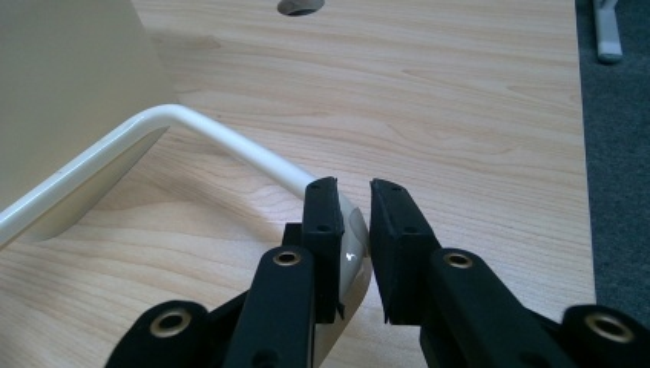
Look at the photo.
camera range to the bin wall at (69, 92) = 17.9cm.
camera range to the white bar at (223, 138) = 16.3cm.
point-to-point distance the white bar at (223, 138)–the bin wall at (69, 92) = 9.4cm.
the spot at pixel (184, 39) z distance from camera = 32.6cm.
nearer of the spot at pixel (564, 232) and the spot at pixel (410, 160) = The spot at pixel (564, 232).
est. distance the spot at pixel (564, 232) to the spot at pixel (184, 39) = 34.7cm.
